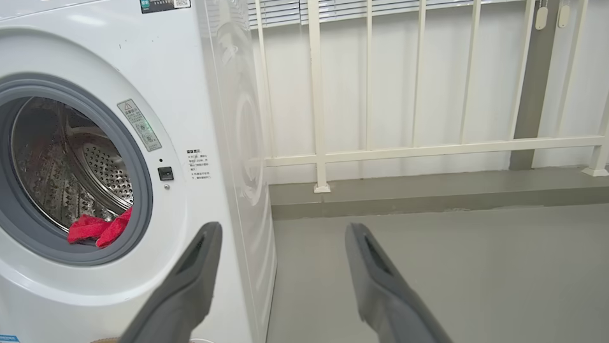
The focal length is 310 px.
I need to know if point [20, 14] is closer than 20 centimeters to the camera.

no

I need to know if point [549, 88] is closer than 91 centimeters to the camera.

no

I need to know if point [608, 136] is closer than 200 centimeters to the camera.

yes

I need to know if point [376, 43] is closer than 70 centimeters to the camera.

no

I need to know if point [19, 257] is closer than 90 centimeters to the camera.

yes

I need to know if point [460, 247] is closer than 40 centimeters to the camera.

no

